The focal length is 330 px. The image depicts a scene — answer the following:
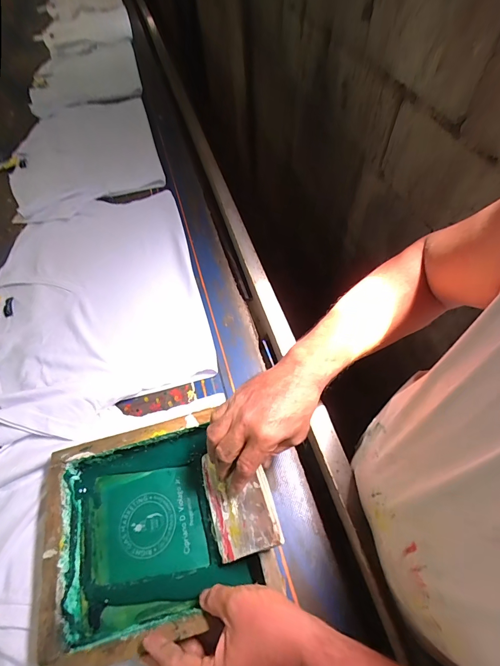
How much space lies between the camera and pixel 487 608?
23.6 cm

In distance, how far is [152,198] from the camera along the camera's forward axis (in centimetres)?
78.2

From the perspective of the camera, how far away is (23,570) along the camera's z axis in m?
0.412

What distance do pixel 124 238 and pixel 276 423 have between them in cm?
55.8

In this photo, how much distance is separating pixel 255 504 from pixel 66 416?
321 mm

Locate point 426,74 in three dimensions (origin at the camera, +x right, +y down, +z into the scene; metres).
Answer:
(0.355, -0.519, 0.659)

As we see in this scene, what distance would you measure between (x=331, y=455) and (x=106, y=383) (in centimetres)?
36.8

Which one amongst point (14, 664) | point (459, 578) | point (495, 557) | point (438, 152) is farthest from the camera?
point (438, 152)

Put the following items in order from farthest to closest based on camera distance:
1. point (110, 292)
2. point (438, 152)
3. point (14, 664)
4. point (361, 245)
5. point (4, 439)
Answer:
point (361, 245) → point (438, 152) → point (110, 292) → point (4, 439) → point (14, 664)

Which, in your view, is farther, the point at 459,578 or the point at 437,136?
the point at 437,136

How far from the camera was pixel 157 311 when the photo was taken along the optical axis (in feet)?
2.091

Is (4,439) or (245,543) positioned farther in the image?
(4,439)

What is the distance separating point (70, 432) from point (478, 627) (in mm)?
515

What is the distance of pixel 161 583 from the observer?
39.6cm

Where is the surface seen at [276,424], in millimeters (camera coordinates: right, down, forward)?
(29, 100, 360)

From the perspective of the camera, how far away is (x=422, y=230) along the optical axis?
33.85 inches

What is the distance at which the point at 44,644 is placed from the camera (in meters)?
0.343

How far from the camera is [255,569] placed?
39.1cm

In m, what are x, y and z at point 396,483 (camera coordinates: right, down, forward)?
(0.149, 0.154, 0.334)

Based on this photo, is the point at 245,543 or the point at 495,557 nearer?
the point at 495,557

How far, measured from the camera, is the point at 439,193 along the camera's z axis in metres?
0.770

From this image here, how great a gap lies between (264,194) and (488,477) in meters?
1.663

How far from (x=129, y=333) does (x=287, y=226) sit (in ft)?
4.494
